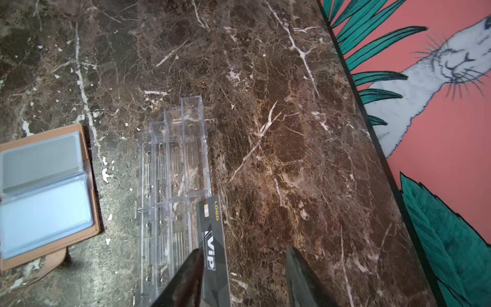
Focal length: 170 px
How far forward is the grey card, measured from the fingertips along where the gripper points?
About 1.8 cm along the axis.
Is the gripper's aim off the grey card by no more than 4.1 cm? Write 1 for yes and 0 for no.
0
